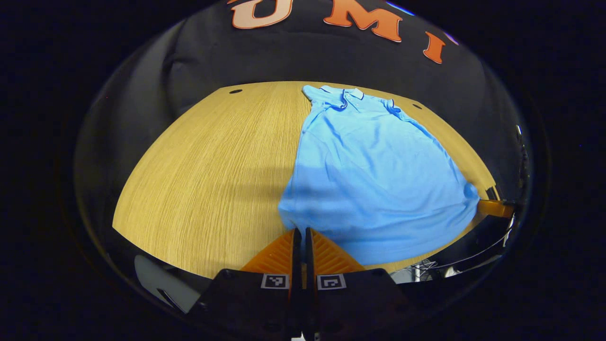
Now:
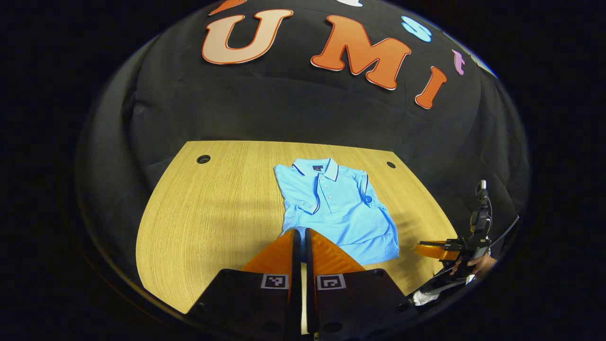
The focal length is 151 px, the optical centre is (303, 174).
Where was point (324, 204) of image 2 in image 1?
[351, 107]
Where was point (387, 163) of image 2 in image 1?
[413, 104]
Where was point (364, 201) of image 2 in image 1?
[392, 112]
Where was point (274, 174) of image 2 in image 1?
[302, 91]
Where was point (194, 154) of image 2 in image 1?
[225, 91]
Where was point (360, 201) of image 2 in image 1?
[388, 113]
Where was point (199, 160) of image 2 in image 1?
[230, 96]
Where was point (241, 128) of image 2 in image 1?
[271, 71]
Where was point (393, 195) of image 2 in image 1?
[422, 122]
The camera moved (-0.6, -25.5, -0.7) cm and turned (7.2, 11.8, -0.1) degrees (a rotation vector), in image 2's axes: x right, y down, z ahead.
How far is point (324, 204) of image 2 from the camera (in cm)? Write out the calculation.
Same point in image 1: (351, 107)
Lens distortion: too large to triangulate
Depth: about 42.3 cm
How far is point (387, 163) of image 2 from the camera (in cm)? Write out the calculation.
Same point in image 1: (413, 104)
Lens distortion: too large to triangulate
Depth: about 70.7 cm
